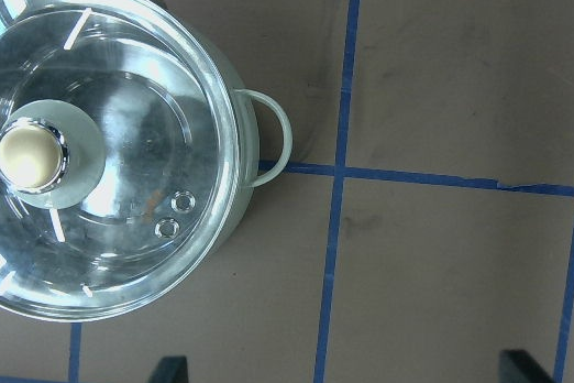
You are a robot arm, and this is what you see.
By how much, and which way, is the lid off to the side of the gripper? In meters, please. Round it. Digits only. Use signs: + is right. -0.14
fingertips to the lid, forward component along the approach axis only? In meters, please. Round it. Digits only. 0.17
